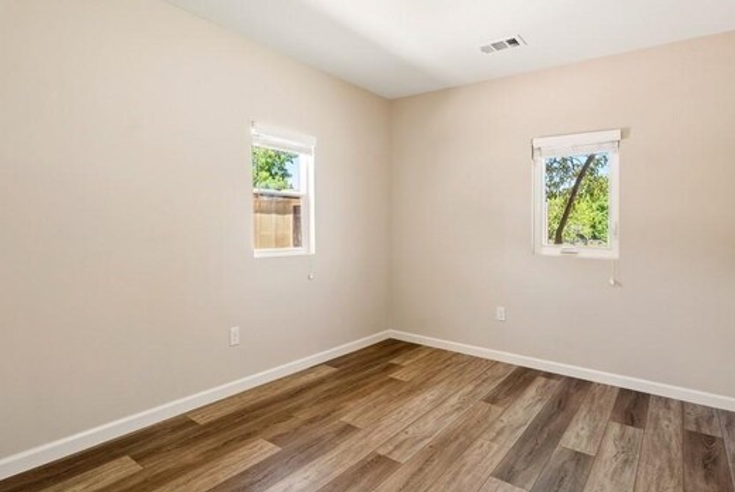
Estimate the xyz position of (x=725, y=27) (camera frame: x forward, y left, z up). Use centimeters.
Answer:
(277, -233, 142)

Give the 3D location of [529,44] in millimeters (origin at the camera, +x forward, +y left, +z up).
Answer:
(3055, -1179, 1472)

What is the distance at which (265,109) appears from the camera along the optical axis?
3.11m

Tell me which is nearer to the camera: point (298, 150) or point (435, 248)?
point (298, 150)

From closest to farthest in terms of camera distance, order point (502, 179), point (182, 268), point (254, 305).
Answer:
point (182, 268) → point (254, 305) → point (502, 179)

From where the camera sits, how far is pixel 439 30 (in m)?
2.85

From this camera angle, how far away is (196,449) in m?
2.22

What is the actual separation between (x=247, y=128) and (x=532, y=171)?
2370mm

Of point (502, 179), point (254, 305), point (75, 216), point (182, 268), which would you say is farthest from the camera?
point (502, 179)

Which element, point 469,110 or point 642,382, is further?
point 469,110

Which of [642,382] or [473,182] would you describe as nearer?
[642,382]

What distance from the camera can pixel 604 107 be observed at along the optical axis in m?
3.24

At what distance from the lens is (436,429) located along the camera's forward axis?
251cm

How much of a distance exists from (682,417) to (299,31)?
3.59 meters

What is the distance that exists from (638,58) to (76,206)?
3.85 meters

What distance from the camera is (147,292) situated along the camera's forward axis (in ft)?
8.00

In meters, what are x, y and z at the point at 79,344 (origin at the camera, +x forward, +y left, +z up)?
(2.16, 1.55, -0.53)

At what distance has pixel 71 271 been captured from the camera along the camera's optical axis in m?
2.12

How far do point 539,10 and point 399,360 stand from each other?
9.43 feet

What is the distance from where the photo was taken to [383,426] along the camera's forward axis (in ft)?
8.27

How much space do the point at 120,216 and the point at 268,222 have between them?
3.72 feet

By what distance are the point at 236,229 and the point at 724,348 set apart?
344cm

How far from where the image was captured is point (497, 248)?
12.4 ft
